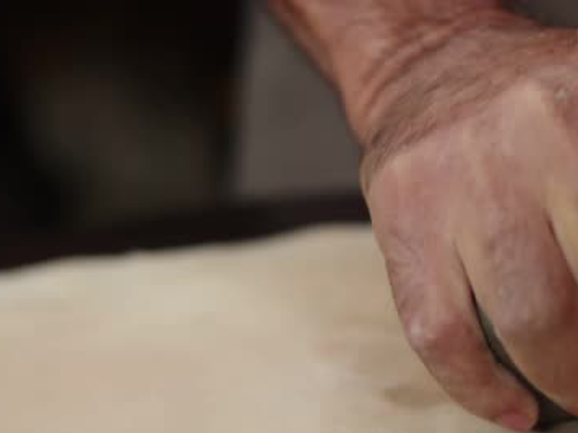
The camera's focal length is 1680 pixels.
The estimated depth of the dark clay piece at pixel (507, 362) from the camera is 398 millimetres.
